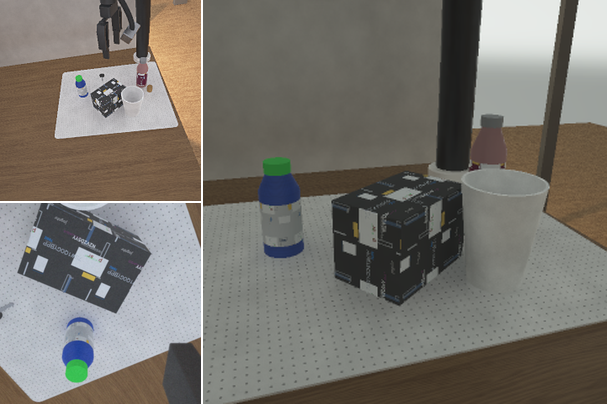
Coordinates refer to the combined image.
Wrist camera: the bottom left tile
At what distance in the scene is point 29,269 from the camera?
0.923ft

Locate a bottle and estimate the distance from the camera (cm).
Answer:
[78, 349], 34.5 cm

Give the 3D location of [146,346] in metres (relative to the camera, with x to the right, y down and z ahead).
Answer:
(0.083, 0.078, 0.450)

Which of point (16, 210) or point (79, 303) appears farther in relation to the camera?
point (79, 303)

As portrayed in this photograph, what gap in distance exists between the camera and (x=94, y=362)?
1.524ft

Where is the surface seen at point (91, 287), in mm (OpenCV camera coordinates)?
(-11, -19, 294)

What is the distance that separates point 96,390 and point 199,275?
0.970 feet

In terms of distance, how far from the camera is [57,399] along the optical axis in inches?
20.08

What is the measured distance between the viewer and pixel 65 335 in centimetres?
38.9

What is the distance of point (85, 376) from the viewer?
0.332m

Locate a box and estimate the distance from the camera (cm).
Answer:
(83,255), 27.6 cm

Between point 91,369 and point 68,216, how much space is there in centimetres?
30.8

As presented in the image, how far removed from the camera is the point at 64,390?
0.496 m

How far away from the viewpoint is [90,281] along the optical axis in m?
0.290

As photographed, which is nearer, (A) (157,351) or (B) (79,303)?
(B) (79,303)

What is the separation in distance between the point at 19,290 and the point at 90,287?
15.3cm

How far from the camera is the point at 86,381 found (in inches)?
19.11

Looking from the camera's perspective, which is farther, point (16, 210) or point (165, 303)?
point (165, 303)

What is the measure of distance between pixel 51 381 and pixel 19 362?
0.073 metres
